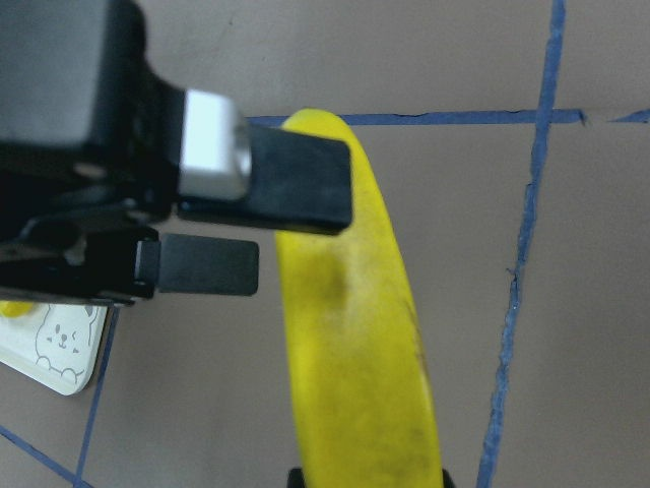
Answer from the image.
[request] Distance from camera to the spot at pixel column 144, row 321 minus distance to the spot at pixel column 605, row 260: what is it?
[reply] The gap is 20 cm.
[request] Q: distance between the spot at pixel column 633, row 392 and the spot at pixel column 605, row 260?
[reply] Roughly 8 cm in a straight line.
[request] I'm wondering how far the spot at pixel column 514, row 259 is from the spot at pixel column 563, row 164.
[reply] About 7 cm apart.
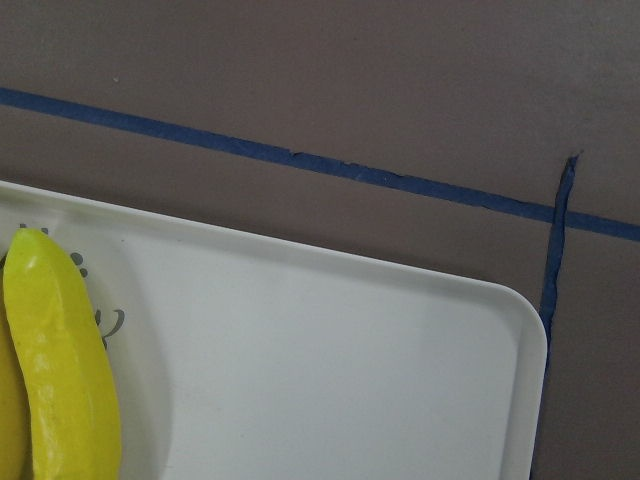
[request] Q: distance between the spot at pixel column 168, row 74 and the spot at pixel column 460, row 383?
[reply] Roughly 25 cm in a straight line.
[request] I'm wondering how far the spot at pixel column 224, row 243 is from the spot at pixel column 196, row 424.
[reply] About 10 cm apart.
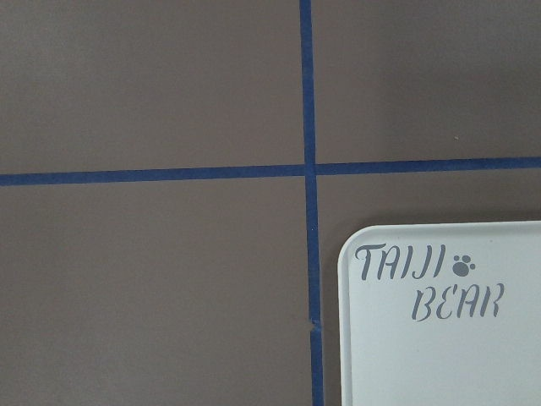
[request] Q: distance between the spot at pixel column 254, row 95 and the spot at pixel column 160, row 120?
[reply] Roughly 8 cm in a straight line.
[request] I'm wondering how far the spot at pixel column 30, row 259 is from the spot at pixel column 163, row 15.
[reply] About 24 cm apart.
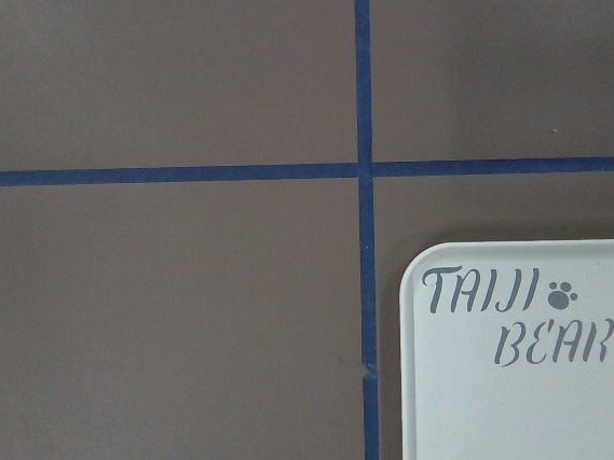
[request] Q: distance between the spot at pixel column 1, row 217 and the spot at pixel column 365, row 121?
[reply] Roughly 25 cm in a straight line.
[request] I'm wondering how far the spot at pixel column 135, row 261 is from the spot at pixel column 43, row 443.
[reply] About 14 cm apart.
